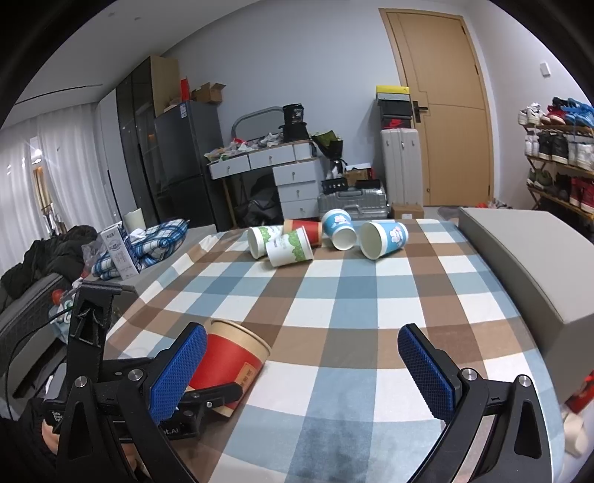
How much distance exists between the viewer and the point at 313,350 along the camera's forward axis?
0.252 metres

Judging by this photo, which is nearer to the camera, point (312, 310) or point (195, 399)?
point (195, 399)

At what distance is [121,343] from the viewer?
28.6cm

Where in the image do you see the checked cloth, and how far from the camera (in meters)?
(334, 297), 0.338 meters

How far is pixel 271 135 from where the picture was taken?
1742 millimetres

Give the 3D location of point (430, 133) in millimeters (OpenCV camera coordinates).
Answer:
(1151, -1126, 1613)

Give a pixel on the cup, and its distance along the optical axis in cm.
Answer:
(230, 362), 17.9 cm

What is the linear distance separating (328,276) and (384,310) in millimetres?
129

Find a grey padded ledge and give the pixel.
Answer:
(526, 260)

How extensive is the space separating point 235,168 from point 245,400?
187.4 cm

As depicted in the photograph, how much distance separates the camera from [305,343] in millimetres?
263

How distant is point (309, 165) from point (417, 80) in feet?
4.379

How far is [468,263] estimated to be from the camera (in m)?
0.341

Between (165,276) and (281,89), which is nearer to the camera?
(165,276)

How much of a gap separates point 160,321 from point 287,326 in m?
0.239

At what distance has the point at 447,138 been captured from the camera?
1582 mm

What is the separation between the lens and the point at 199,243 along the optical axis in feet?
1.954

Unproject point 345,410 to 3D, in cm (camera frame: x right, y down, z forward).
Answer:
(3.9, 14.1, 17.6)

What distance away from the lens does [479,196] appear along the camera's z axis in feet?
5.627

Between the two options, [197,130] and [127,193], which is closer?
[197,130]
